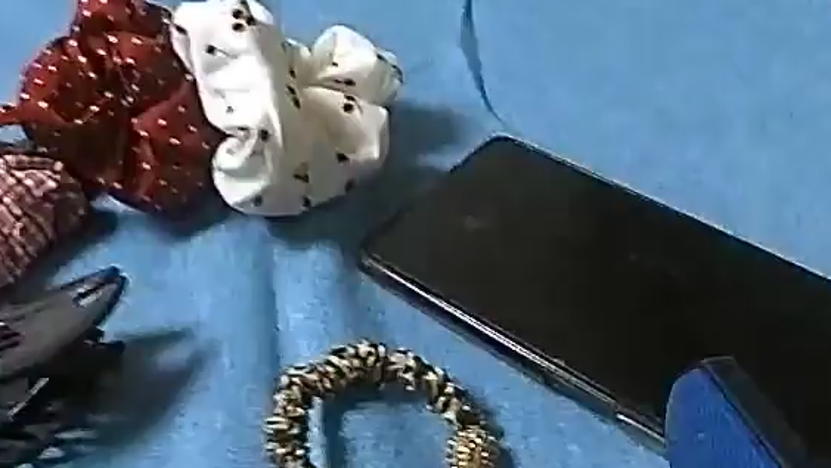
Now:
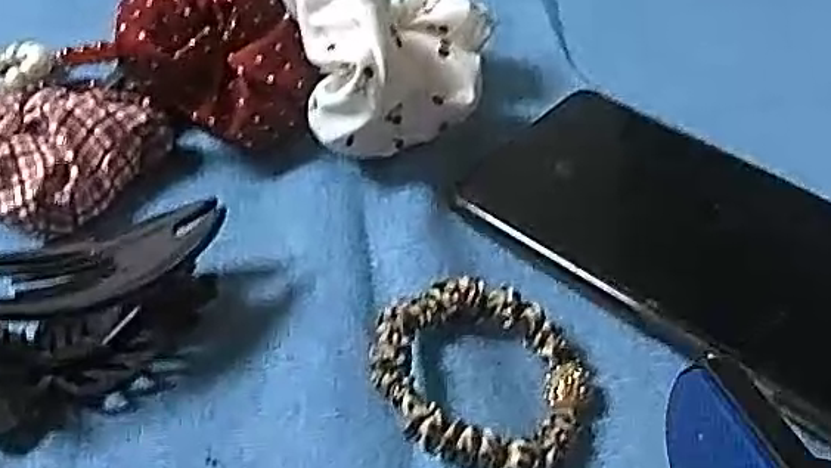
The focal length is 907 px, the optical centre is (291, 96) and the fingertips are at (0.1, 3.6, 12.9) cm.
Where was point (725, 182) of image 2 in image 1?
[643, 229]
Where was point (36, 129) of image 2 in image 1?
out of view
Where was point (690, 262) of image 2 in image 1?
[604, 315]
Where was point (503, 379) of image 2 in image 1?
[405, 444]
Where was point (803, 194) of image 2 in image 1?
[726, 238]
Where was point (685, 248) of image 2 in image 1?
[599, 301]
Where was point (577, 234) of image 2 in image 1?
[487, 290]
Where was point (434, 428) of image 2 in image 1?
out of view
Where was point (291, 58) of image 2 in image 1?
[194, 120]
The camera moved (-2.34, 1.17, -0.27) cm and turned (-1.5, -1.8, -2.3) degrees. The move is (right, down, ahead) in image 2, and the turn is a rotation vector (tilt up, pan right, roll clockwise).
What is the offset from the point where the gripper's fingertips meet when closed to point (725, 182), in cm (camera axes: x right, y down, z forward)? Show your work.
Same point in image 1: (643, 229)
Lens distortion: too large to triangulate
Estimated depth: about 26.6 cm
Right of the camera: about 13.9 cm
Down from the camera: about 2.7 cm
Offset = (right, down, depth) - fingertips = (13.9, 2.7, 26.6) - (0.1, 3.6, 12.9) = (13.8, -0.9, 13.7) cm
Between the fingers? no
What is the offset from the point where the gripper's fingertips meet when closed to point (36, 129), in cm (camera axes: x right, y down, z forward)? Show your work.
Same point in image 1: out of view, so can't triangulate
Estimated depth: about 32.0 cm
Right of the camera: about -9.3 cm
Down from the camera: about 1.2 cm
Offset = (right, down, depth) - fingertips = (-9.3, 1.2, 32.0) - (0.1, 3.6, 12.9) = (-9.4, -2.4, 19.1) cm
Between the fingers? no
